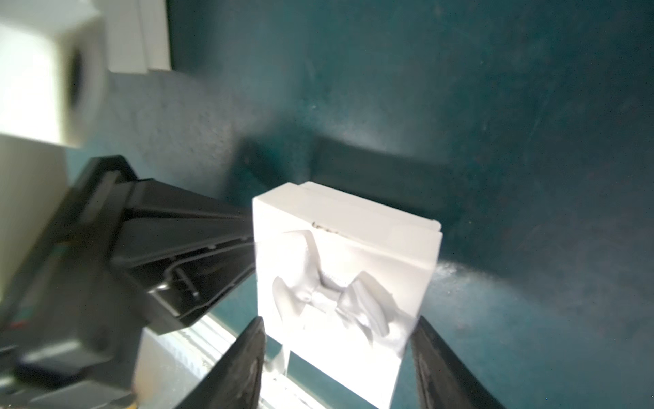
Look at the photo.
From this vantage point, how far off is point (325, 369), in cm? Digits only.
11.3
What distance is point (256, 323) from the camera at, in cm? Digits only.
9.5
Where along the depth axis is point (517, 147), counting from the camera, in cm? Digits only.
8.7
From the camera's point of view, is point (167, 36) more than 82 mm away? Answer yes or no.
yes
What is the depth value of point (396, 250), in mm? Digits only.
84
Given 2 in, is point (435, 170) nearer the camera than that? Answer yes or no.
no
